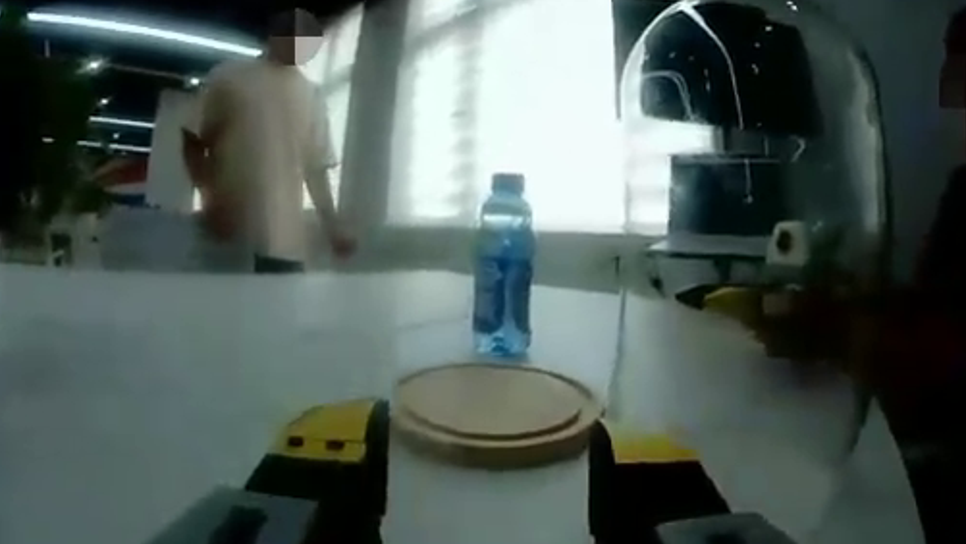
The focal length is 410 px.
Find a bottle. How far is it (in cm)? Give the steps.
Location: (508, 238)
Edges: (474, 263), (530, 266)
Size in pixels = sqrt((530 - 474)^2 + (266 - 263)^2) = 56 px
Physical size: about 6.3 cm
Depth = focal length * physical size / size in pixels = 410 * 6.3 / 56 = 46.1 cm
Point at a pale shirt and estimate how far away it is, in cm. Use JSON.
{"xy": [267, 108], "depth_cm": 102.5}
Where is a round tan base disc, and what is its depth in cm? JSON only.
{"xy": [477, 413], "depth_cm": 27.1}
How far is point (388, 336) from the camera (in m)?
0.54
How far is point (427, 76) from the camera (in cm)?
235.4
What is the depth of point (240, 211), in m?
0.99
